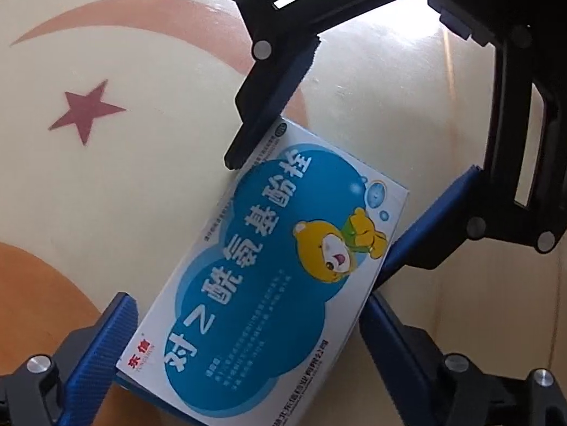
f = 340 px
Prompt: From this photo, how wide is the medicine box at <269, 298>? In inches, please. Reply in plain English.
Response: In reality, the medicine box at <269, 298> is 2.2in wide.

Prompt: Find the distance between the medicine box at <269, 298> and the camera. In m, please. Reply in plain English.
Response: In this image, the depth of the medicine box at <269, 298> is roughly 0.100m.

